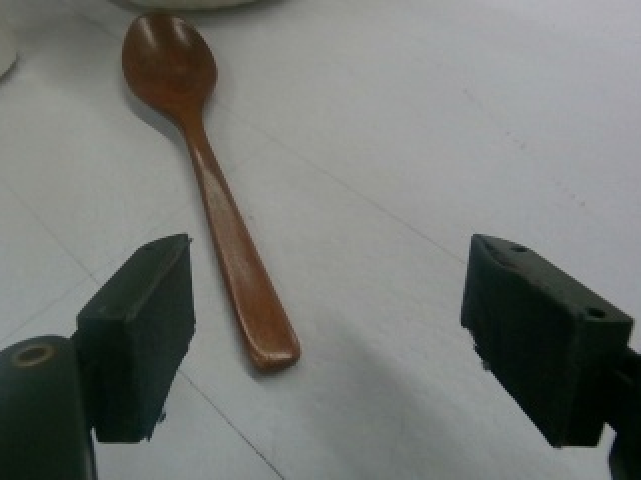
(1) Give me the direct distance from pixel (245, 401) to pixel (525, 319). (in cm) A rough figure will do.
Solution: 8
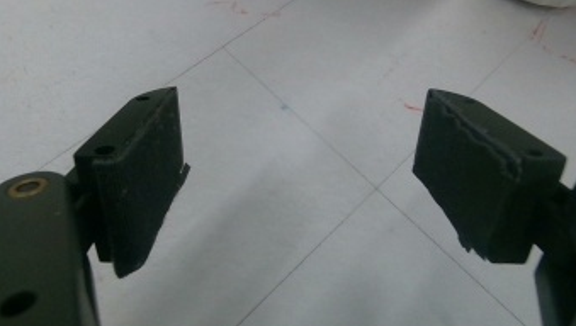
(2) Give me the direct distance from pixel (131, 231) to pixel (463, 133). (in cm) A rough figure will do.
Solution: 8
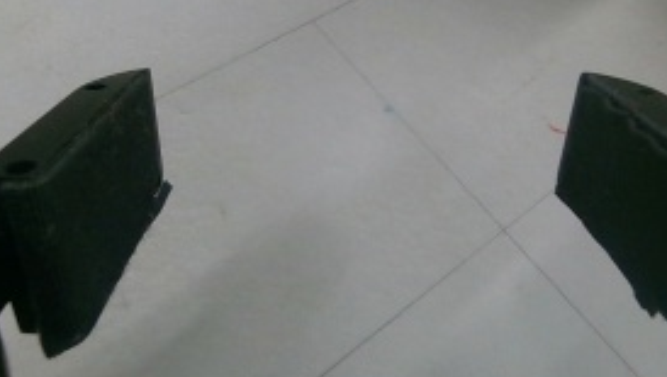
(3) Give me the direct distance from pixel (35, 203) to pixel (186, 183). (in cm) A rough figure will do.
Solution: 8
